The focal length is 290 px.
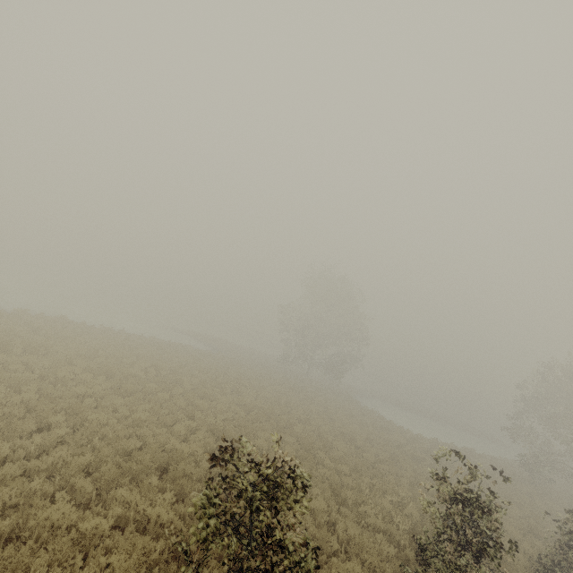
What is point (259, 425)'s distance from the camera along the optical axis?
1633 cm

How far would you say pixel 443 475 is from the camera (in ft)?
26.3

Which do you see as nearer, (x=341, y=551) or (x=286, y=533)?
(x=286, y=533)

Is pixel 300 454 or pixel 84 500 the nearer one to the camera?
pixel 84 500

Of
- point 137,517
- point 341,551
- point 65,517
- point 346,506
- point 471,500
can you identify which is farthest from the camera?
point 346,506

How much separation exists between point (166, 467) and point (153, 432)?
182 centimetres

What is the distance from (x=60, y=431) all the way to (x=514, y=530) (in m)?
20.3

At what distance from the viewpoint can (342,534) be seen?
358 inches

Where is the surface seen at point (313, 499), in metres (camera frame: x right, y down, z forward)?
(1.01, 7.83, 10.55)

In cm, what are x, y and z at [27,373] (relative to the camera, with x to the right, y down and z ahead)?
(-1078, 363, 1191)

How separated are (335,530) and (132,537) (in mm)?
6941

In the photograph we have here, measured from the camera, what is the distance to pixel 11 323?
18.1 meters

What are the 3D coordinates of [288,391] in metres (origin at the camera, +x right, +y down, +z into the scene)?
(0.22, 10.45, 28.45)

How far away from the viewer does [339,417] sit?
25531mm

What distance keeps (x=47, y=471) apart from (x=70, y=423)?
2661 mm

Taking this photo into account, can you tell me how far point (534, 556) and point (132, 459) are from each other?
17.4m

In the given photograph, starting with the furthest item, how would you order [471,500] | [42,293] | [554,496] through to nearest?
[42,293]
[554,496]
[471,500]

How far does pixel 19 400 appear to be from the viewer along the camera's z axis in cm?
966

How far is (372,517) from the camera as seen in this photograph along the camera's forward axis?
10633 millimetres

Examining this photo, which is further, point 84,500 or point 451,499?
point 451,499
